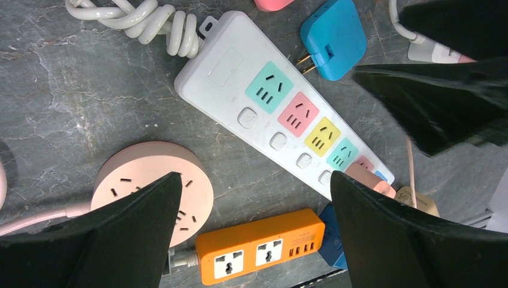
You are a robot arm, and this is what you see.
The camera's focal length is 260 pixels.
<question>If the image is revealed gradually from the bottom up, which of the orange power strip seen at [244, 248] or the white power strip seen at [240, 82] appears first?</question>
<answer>the orange power strip</answer>
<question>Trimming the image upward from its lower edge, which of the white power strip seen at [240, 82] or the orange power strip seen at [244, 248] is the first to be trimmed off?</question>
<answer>the orange power strip</answer>
